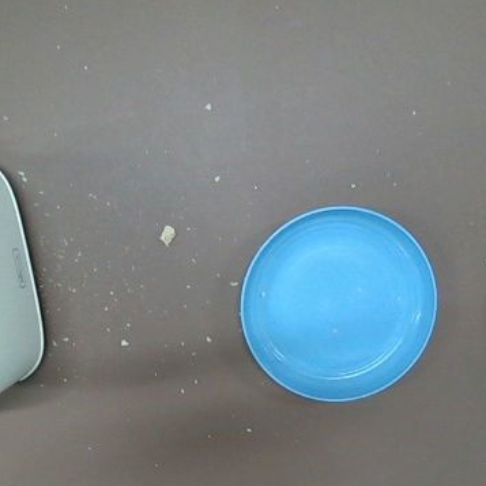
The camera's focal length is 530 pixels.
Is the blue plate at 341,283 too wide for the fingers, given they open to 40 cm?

no

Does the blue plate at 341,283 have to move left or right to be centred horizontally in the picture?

left

